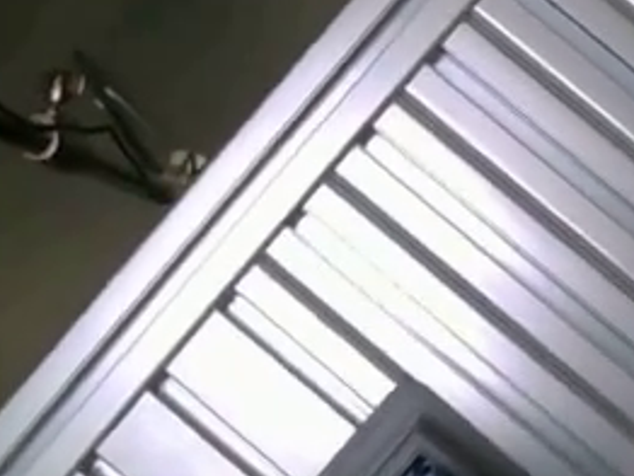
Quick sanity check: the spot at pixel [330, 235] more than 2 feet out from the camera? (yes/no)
No.
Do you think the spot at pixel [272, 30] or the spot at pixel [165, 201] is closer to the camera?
spot at pixel [165, 201]
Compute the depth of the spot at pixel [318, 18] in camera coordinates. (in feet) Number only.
4.0
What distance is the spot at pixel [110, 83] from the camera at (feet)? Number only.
4.1
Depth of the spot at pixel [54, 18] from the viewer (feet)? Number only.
4.1
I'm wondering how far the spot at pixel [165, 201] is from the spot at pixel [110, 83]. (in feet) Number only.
1.7
